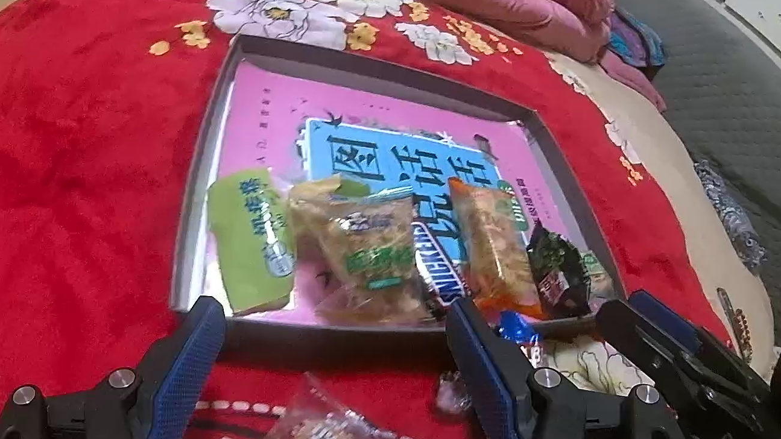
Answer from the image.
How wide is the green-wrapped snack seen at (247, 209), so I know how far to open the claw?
1.4in

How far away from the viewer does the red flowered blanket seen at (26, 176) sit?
6.5in

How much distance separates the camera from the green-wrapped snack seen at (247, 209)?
7.4in

